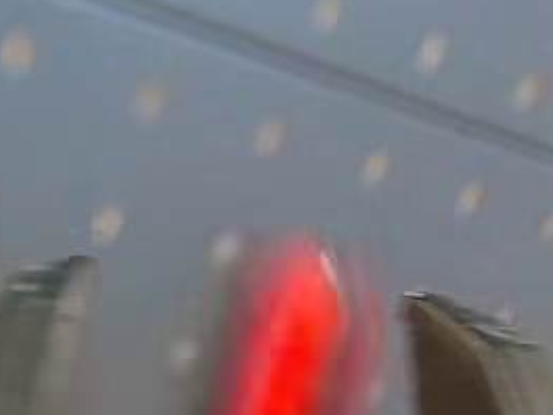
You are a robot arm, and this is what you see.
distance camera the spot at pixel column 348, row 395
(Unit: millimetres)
Somewhere near 191 mm.
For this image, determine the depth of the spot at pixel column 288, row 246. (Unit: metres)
Looks like 0.174 m.
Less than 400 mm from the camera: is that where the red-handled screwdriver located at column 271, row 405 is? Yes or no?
Yes.
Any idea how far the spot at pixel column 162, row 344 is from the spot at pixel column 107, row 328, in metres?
The distance is about 0.013 m.
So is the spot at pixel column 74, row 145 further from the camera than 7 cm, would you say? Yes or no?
Yes.
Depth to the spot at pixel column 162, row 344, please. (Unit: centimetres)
17.0 cm from the camera.
